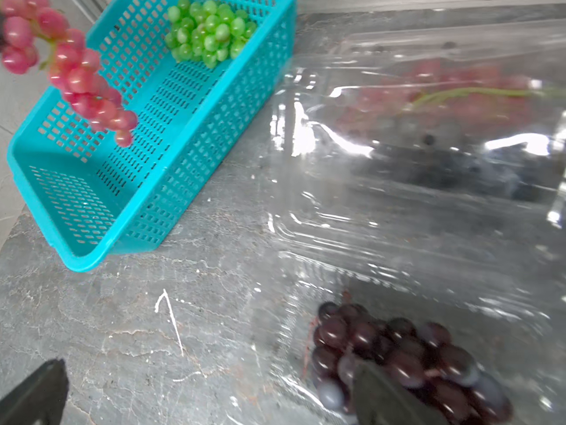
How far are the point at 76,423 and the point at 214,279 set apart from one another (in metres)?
0.216

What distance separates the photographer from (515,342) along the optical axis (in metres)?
0.250

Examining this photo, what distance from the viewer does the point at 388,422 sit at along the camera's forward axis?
9.6 cm

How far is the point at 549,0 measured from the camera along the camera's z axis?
329 mm

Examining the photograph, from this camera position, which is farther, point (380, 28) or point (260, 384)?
point (380, 28)

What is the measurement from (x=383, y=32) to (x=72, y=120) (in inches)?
16.05

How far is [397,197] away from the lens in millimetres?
298

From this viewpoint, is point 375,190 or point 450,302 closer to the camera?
point 450,302

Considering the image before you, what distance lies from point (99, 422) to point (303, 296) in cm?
25.2

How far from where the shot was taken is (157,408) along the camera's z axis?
278 millimetres

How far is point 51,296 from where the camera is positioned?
1.153 ft

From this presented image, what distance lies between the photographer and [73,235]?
260 mm

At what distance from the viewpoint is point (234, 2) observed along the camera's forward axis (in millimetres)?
363

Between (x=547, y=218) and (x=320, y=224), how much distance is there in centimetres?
15.9

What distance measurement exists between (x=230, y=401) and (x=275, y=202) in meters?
0.183

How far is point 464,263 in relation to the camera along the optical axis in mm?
271

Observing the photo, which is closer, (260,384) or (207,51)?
(260,384)

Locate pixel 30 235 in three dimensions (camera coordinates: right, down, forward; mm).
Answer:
(-405, 36, 400)

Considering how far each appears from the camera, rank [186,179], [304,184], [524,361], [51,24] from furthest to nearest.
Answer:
[304,184]
[186,179]
[524,361]
[51,24]

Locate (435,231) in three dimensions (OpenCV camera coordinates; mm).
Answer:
(121, 15, 283)

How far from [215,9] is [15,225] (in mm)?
455

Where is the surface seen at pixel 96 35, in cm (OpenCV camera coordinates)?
(-24.8, -22.3, 34.8)

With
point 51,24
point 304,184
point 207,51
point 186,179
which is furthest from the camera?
point 207,51
